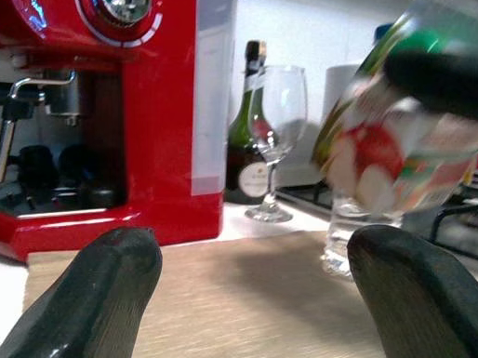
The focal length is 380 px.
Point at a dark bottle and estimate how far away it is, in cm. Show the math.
Location: (245, 165)
Edges: (245, 204), (252, 41)
Apparent span = √((252 - 245)² + (204 - 41)²) = 163 px
True span ≈ 23.0 cm
Distance = focal length × true span / apparent span = 380 × 23.0 / 163 = 53.6 cm
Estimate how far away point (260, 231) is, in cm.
45.3
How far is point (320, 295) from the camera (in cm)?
29.8
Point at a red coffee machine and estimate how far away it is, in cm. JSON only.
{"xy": [126, 57], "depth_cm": 33.0}
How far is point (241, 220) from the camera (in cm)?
48.9
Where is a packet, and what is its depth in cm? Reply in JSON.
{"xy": [394, 155], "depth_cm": 22.2}
